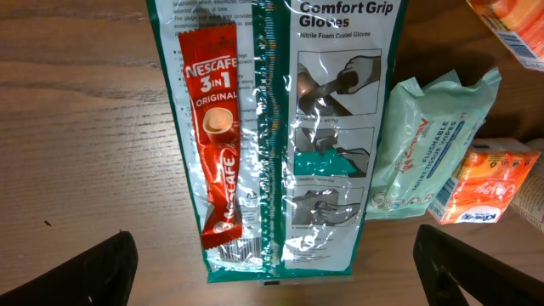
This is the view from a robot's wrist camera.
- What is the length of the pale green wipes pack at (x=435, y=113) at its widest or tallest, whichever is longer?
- Approximately 12.5 cm
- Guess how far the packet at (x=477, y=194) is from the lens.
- Approximately 21.6 cm
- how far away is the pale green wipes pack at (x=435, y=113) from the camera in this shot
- Approximately 16.8 cm
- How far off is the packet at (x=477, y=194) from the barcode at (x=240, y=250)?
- Approximately 19.6 cm
